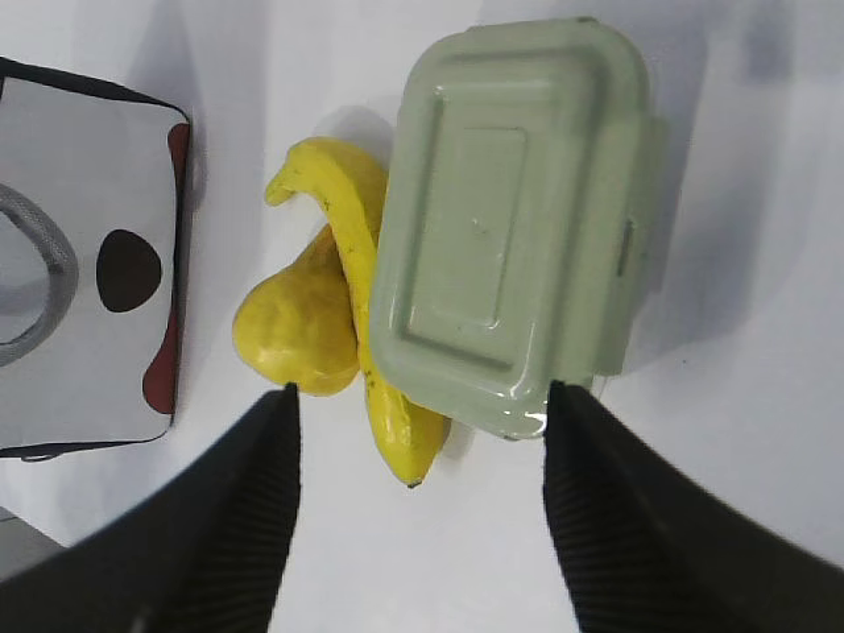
The along-axis distance from the fingertips to the banana near (330, 170) works out to 211 mm.
Aligning the TCP with the banana near (330, 170) requires a shift to the left.
